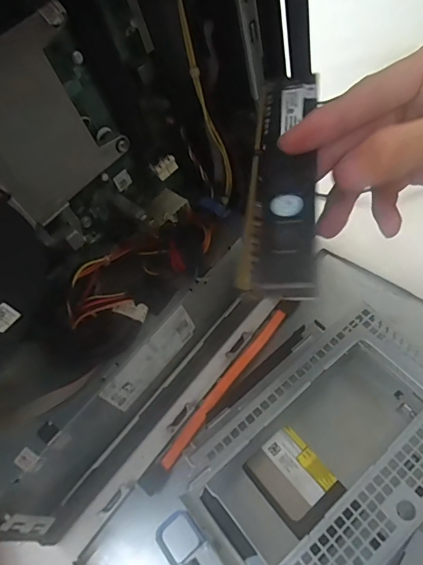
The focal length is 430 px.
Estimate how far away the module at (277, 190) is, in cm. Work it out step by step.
Edge pixels: (277, 82), (276, 298)
Real span ≈ 9.7 cm
Span in pixels = sqrt((277 - 276)^2 + (298 - 82)^2) = 216 px
Depth = focal length * real span / span in pixels = 430 * 9.7 / 216 = 19.3 cm
